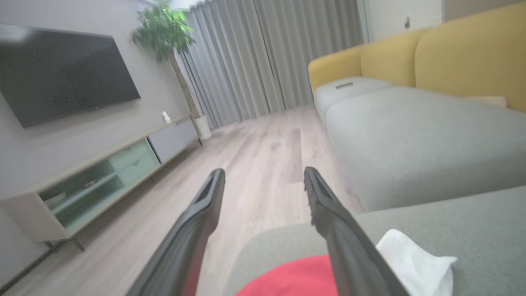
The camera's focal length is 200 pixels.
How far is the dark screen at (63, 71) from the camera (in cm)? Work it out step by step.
Physical span ≈ 76.6 cm
Endpoints: (53, 29), (75, 114)
Span in pixels = √((75 - 53)² + (114 - 29)²) = 88 px
Distance from the camera = focal length · physical span / span in pixels = 200 · 76.6 / 88 = 174.1 cm
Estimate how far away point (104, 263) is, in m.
1.14
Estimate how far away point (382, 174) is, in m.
0.60
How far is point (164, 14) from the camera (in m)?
2.68
